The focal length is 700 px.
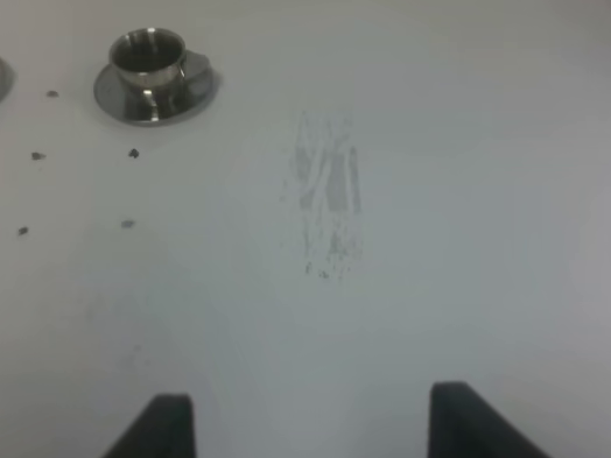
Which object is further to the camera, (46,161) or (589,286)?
(46,161)

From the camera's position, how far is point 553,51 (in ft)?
1.851

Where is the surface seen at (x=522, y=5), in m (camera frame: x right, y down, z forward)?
(0.181, -0.187, 0.606)

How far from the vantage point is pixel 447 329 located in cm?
40.3

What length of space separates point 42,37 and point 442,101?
338 millimetres

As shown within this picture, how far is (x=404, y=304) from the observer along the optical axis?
0.414 meters

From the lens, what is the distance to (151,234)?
17.75 inches

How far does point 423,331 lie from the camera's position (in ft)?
1.320

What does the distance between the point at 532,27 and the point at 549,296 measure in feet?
0.875

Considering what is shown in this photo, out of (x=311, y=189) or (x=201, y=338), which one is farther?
(x=311, y=189)

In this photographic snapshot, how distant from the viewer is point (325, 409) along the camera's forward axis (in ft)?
1.216

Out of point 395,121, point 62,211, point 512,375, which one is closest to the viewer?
point 512,375

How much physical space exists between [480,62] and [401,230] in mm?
186

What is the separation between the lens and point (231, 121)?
52.4 cm

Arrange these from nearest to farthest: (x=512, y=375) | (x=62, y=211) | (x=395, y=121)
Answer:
(x=512, y=375), (x=62, y=211), (x=395, y=121)

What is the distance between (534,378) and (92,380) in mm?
239

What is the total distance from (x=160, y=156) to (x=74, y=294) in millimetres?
126

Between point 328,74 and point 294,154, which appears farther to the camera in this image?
point 328,74

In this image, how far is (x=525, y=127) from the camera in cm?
50.9

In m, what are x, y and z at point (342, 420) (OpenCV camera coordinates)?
(0.019, 0.100, 0.367)

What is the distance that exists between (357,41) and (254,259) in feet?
0.773

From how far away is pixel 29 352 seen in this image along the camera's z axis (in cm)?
39.4

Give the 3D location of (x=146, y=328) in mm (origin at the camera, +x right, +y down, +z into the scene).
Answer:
(-92, 58, 404)
